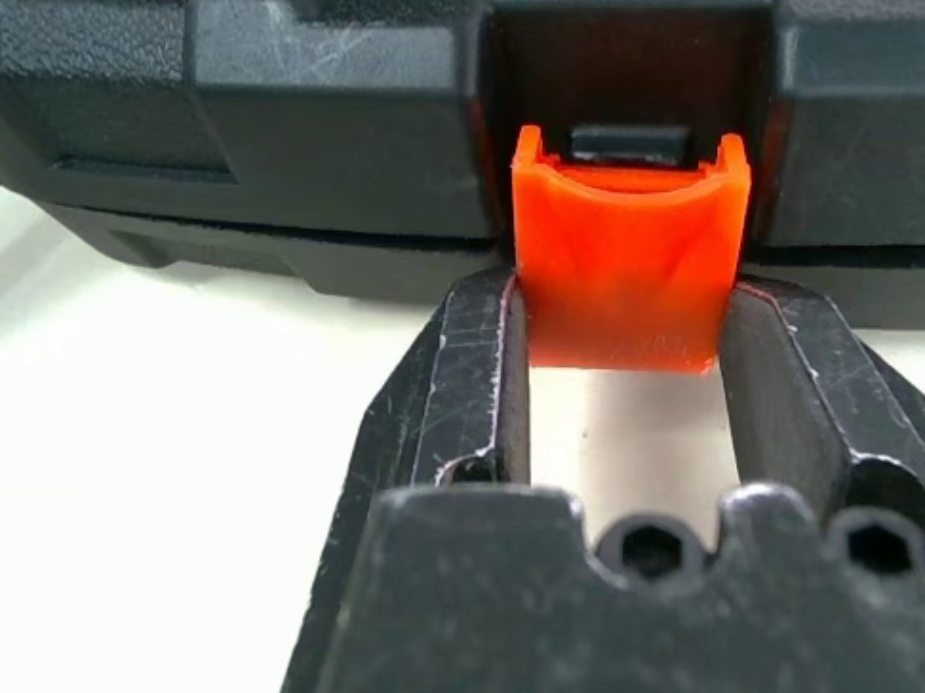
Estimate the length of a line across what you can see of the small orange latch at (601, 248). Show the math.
Physical span ≈ 2.6 cm
Endpoints: (516, 244), (737, 255)
Span in the image = √((737 - 516)² + (255 - 244)²) = 221 px
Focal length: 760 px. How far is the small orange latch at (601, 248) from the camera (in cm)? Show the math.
Depth = focal length × physical span / span in the image = 760 × 2.6 / 221 = 8.9 cm
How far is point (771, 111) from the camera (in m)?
0.084
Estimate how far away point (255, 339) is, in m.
0.141
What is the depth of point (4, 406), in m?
0.137
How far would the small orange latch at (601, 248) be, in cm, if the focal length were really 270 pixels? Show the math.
Depth = focal length × physical span / span in the image = 270 × 2.6 / 221 = 3.2 cm
